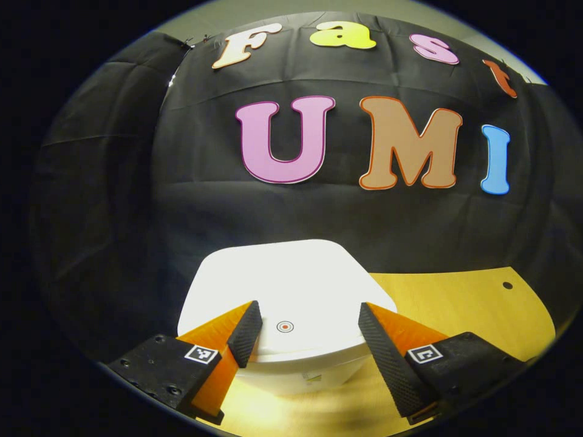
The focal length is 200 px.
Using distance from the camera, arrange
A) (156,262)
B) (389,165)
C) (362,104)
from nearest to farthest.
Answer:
(362,104) < (389,165) < (156,262)

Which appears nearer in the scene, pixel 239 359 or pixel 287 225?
pixel 239 359

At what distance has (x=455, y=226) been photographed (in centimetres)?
46.3

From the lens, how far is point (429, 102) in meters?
0.344

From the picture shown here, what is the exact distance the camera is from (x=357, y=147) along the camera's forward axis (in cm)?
46.6

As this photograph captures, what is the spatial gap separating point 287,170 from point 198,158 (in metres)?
0.342

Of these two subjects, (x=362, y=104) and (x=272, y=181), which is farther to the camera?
(x=272, y=181)

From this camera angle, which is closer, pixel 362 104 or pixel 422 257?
pixel 362 104

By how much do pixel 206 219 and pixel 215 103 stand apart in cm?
48.6

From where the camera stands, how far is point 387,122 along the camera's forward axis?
0.395m

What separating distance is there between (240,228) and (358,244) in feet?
1.326

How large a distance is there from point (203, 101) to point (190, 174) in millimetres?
324

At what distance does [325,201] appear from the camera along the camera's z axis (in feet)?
1.819

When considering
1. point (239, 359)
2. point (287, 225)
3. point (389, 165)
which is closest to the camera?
point (239, 359)

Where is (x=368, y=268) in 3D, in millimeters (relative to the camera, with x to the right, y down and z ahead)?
(267, 202, 615)

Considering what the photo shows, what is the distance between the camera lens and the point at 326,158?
1.657ft

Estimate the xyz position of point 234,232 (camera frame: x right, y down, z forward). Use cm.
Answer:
(-20.6, 5.7, 66.4)

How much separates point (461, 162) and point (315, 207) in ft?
1.634

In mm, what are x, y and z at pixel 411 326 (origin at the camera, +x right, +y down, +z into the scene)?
(74, 79, 86)

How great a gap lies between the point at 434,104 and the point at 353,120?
26.9 cm

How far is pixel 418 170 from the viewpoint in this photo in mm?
438

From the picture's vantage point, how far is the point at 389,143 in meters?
0.424

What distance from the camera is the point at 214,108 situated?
0.538 m
